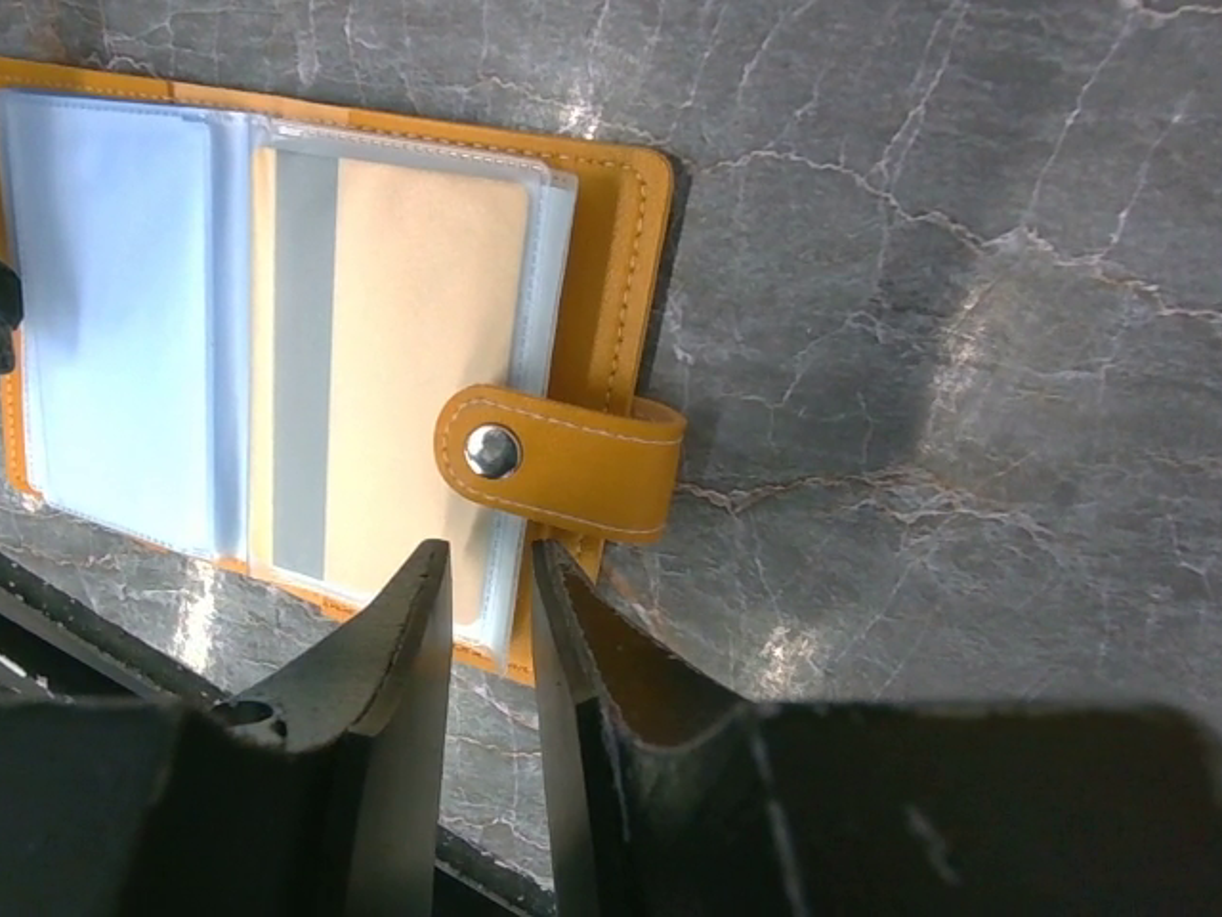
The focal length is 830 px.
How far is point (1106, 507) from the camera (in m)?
0.124
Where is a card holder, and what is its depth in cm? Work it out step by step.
Position in the image: (167, 421)
Edges: (276, 584), (345, 109)
Apparent span = √((345 - 276)² + (584 - 109)²) = 480 px
Physical span ≈ 9.8 cm
Depth = focal length · physical span / apparent span = 830 · 9.8 / 480 = 16.9 cm
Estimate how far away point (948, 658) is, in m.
0.140
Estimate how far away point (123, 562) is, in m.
0.213
